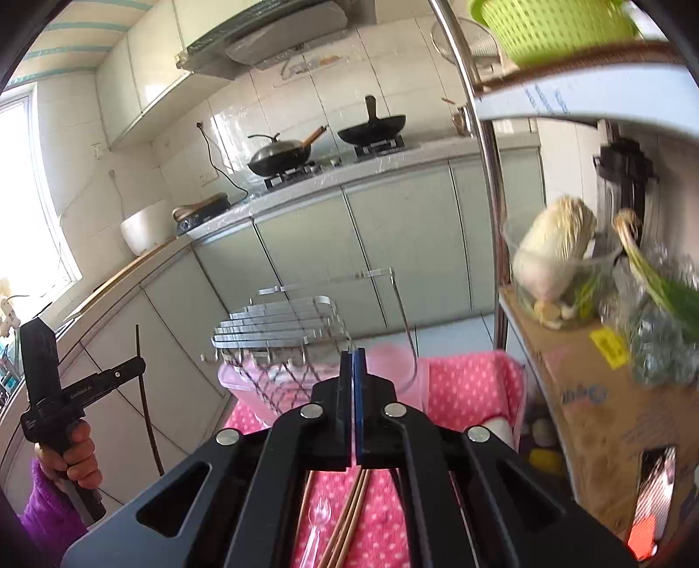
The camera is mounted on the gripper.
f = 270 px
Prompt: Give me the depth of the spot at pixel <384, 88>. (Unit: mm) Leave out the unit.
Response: 1127

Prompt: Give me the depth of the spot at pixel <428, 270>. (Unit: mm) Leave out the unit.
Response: 1048

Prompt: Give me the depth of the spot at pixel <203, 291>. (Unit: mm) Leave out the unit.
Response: 1161

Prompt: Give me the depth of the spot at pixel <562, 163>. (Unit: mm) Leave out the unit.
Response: 607

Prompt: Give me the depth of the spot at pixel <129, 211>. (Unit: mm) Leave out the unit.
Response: 1220

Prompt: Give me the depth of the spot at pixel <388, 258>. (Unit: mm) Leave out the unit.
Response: 1041

